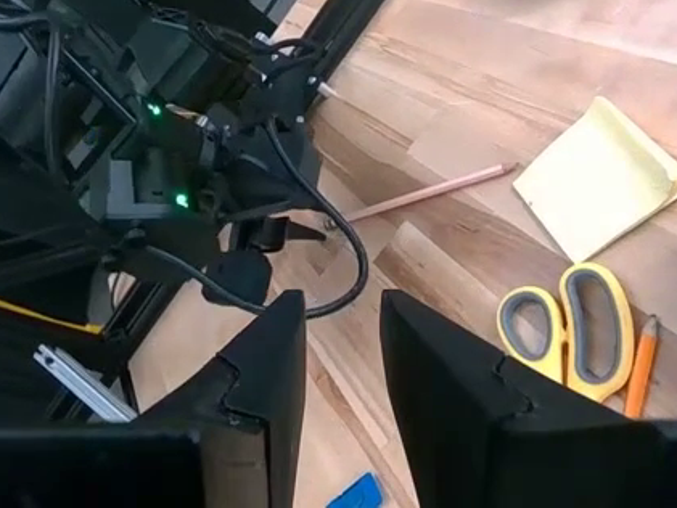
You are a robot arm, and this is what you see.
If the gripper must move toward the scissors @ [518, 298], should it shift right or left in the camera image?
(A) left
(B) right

(B) right

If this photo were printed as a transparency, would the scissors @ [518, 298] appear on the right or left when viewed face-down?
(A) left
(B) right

(A) left

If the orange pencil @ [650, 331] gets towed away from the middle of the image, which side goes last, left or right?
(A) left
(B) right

(A) left

